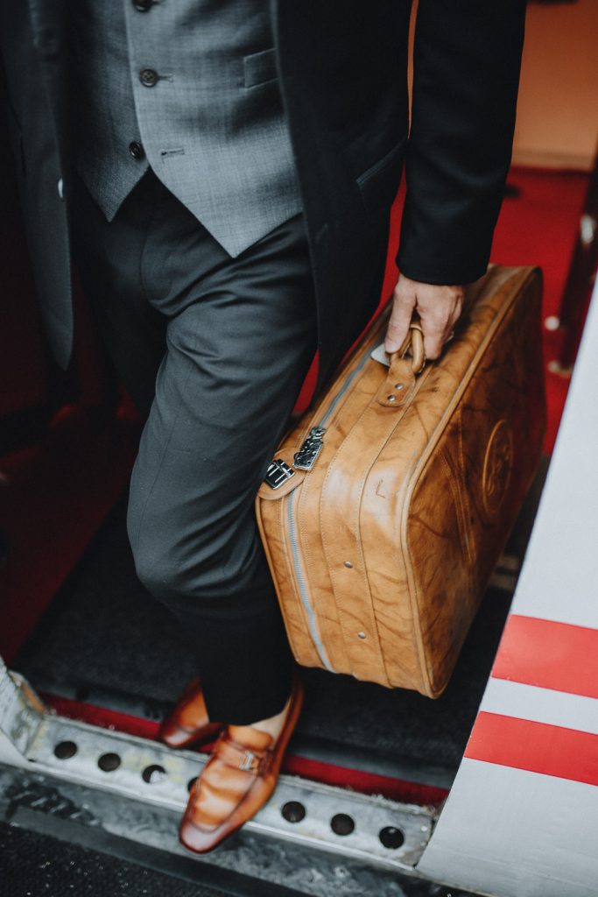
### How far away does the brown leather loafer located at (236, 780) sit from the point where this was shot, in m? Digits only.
1.40

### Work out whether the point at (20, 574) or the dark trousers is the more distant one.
point at (20, 574)

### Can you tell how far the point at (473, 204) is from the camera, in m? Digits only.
1.15

